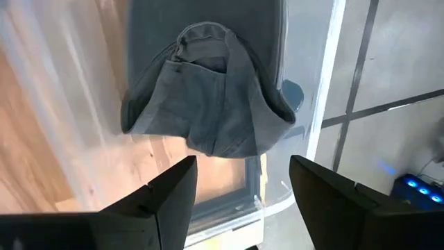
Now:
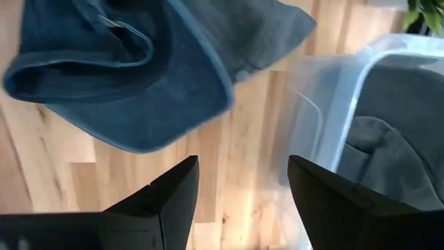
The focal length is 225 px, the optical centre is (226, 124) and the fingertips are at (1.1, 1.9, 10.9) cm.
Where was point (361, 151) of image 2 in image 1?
[214, 70]
